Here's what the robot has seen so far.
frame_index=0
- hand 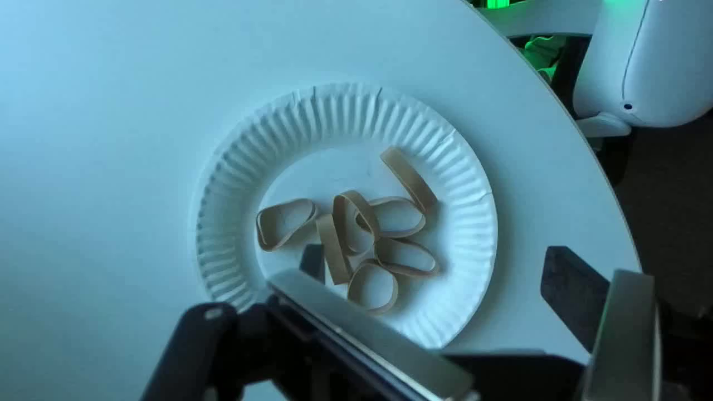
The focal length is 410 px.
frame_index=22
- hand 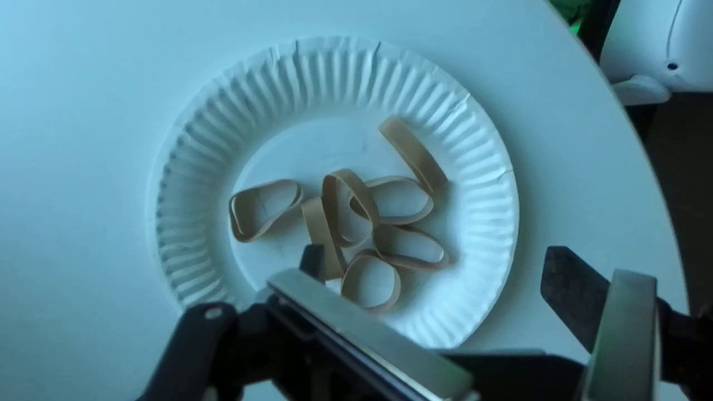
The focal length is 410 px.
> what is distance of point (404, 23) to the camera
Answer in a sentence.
The depth is 24.0cm.
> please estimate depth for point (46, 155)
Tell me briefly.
24.8cm.
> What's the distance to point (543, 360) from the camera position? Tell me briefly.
Looks like 9.3cm.
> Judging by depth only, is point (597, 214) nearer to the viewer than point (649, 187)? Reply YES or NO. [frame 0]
YES.
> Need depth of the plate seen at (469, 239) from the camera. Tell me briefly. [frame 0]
Roughly 31.4cm.
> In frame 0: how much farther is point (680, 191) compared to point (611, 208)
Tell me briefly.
Around 83.5cm, I think.
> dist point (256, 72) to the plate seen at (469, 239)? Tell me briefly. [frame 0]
Close to 20.0cm.
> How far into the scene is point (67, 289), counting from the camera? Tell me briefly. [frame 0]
31.8cm from the camera.
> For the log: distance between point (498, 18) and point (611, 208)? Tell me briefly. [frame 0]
Best guess: 17.7cm.
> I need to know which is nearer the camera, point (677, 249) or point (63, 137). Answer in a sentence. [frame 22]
It's point (63, 137).
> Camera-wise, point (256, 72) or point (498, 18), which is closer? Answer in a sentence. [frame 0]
Point (256, 72) is closest.
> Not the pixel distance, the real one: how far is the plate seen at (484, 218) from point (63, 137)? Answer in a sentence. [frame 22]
It comes to 26.5cm.
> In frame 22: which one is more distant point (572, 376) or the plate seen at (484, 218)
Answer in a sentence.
The plate seen at (484, 218), it's more distant.
